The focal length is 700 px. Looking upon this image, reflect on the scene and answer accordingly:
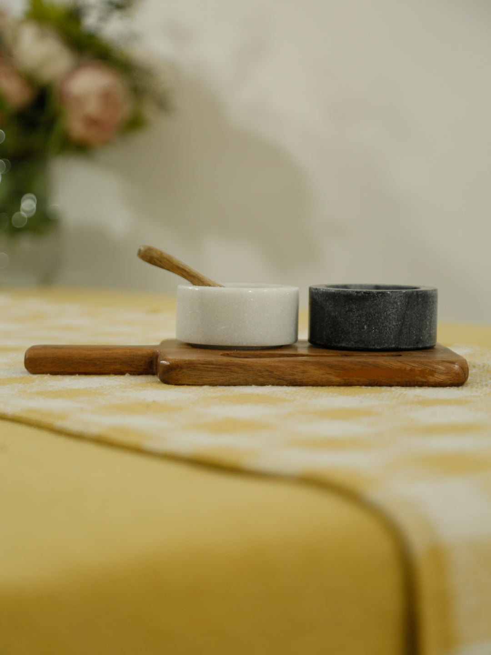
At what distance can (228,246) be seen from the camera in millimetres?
1853

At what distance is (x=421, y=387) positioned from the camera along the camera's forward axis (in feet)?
1.89

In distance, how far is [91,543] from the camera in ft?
1.03

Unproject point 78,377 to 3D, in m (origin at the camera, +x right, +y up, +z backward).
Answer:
(-0.14, -0.04, -0.61)

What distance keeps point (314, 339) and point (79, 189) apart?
1640 millimetres

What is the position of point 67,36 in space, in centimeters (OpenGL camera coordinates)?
(-42, 69, -167)

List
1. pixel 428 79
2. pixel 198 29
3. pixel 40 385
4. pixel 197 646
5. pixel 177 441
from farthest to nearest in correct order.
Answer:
pixel 198 29, pixel 428 79, pixel 40 385, pixel 177 441, pixel 197 646

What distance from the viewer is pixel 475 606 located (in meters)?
0.30

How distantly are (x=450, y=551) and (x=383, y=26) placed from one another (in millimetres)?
1522

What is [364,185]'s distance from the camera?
5.45ft

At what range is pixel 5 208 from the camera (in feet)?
5.74

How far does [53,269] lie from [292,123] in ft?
3.01

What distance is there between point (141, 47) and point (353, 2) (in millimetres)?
576

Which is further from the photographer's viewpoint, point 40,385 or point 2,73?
point 2,73

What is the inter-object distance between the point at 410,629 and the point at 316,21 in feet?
5.31

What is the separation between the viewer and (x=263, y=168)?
1.78 metres

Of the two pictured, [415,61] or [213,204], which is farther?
[213,204]

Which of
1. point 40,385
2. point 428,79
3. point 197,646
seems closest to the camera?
point 197,646

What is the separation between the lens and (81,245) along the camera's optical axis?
2.14 meters

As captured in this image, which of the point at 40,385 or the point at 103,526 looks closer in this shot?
the point at 103,526

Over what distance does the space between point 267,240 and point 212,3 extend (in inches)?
24.8

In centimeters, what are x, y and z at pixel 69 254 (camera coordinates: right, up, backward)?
(-54, 22, -217)

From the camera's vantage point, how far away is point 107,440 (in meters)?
0.40
